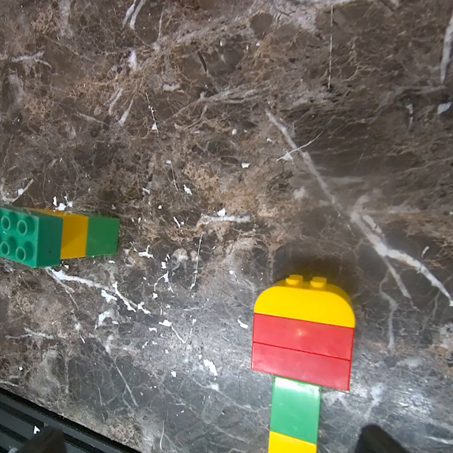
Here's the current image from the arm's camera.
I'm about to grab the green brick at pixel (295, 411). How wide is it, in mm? 31
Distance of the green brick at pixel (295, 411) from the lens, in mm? 206
